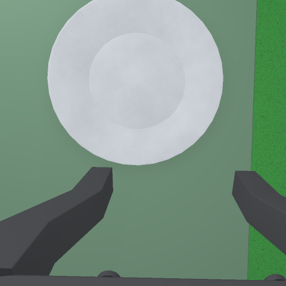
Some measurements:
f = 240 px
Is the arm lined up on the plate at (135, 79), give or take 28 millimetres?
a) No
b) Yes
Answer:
a) No
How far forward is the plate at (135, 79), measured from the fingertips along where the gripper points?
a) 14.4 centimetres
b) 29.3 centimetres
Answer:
b) 29.3 centimetres
